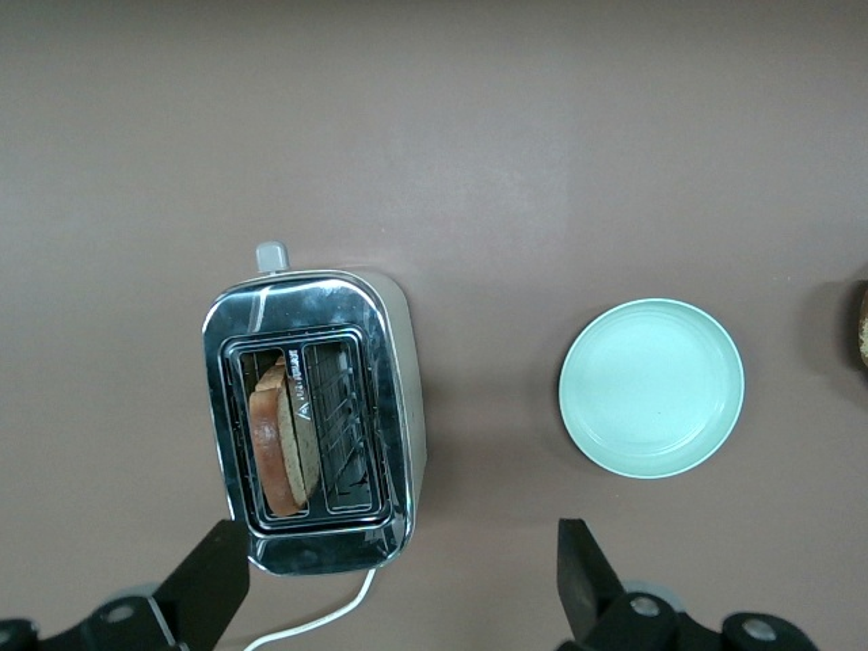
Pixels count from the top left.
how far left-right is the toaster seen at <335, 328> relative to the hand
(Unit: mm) Left: 69 millimeters.
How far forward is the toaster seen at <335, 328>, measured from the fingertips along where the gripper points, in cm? 24.5 centimeters.
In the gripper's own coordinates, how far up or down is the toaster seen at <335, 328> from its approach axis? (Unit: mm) Up: 43 millimeters.
